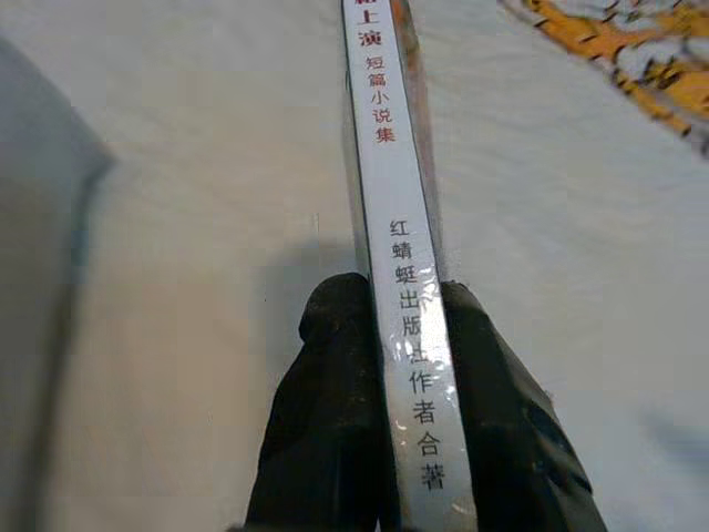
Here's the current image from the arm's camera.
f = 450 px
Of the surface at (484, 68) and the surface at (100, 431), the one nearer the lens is the surface at (100, 431).
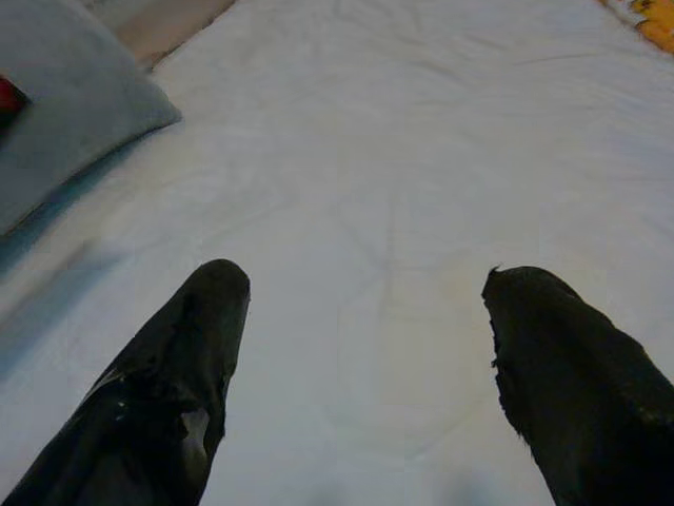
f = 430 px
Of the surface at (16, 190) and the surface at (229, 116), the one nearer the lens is the surface at (16, 190).
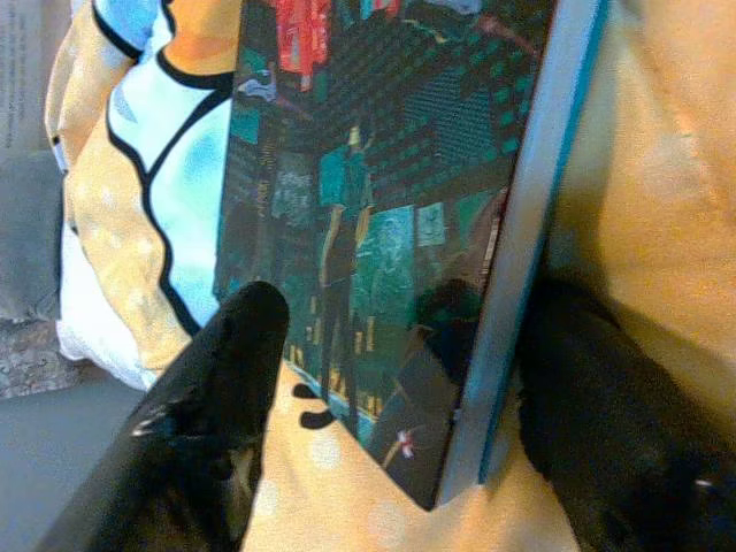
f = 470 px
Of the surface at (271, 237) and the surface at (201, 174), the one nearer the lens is the surface at (271, 237).
